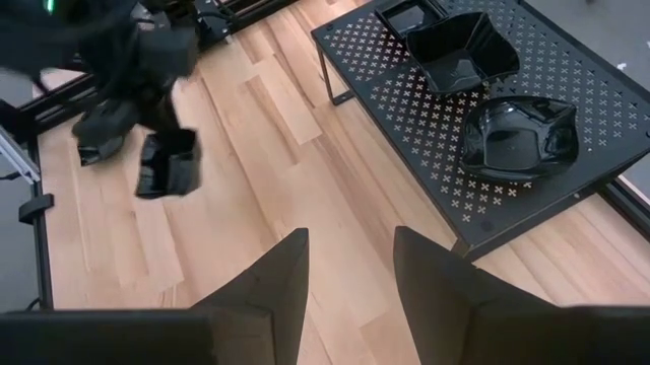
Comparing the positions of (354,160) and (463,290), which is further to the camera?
(354,160)

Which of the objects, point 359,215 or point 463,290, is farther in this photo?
point 359,215

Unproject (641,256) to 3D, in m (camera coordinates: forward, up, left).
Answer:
(0.369, -0.081, -0.360)

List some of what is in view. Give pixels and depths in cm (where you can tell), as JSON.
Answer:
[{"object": "angular", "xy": [462, 49], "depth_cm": 36.0}, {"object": "wavy", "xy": [520, 137], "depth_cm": 29.9}, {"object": "square", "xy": [408, 15]}]

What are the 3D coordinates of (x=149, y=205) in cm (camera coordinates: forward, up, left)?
(51.7, -3.3, 27.1)

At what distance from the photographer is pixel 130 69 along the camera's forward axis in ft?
1.055

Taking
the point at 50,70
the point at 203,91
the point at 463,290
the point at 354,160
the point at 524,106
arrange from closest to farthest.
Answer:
1. the point at 463,290
2. the point at 50,70
3. the point at 524,106
4. the point at 354,160
5. the point at 203,91

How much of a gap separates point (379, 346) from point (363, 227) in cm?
14.4

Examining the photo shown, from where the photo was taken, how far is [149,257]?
0.478 m

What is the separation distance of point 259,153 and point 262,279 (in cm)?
46.5

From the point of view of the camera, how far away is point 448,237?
415mm

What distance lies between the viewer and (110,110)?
30.2 cm

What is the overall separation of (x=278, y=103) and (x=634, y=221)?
50.4cm

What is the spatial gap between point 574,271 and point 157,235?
0.548 m

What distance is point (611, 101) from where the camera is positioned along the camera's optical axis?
12.14 inches

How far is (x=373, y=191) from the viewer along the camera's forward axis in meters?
0.459

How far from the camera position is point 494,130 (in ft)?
0.972

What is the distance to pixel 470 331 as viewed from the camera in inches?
2.43
